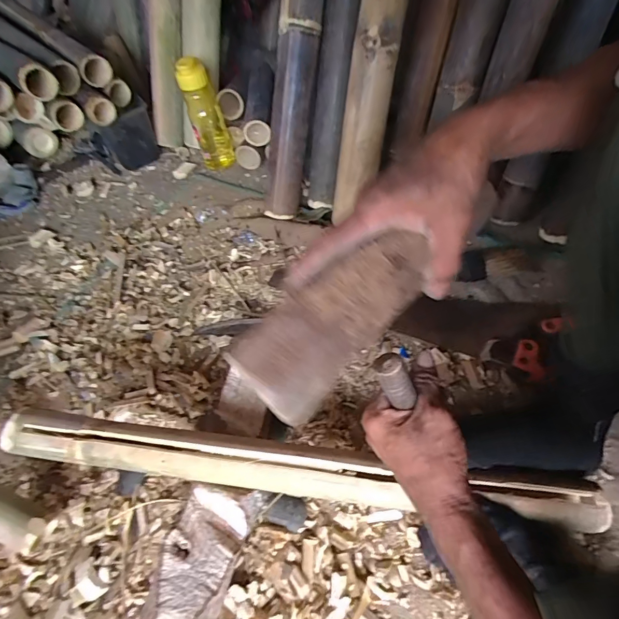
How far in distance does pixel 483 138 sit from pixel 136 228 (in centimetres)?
68.4

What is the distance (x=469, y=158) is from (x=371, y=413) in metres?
0.22

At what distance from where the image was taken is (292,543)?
45.2cm

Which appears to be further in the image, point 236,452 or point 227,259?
point 227,259

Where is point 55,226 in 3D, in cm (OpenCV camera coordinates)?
(-51.6, -16.9, 80.0)

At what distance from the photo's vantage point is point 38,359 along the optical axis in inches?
23.79

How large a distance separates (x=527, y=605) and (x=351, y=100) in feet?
2.01

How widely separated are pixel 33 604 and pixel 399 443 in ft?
1.45

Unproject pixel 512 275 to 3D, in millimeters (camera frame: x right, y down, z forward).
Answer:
(331, -56, 640)

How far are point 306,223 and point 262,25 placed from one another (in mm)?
688

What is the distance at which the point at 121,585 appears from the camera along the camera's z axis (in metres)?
0.44

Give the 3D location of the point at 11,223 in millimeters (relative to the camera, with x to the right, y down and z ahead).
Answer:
(-605, -174, 798)

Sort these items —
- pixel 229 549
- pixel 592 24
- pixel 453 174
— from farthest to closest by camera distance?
pixel 592 24
pixel 229 549
pixel 453 174

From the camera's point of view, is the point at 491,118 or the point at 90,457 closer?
the point at 491,118

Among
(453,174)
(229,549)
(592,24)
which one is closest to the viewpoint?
(453,174)

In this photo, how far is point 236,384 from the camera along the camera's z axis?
0.53m

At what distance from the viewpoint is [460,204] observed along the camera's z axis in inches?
10.78

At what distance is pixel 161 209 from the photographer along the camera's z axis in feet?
2.65

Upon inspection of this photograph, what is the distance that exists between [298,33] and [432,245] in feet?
1.68

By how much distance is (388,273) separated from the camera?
278 mm

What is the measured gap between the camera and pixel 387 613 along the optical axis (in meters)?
0.41

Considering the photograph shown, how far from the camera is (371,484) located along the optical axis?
16.59 inches

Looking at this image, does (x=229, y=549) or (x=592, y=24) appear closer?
(x=229, y=549)
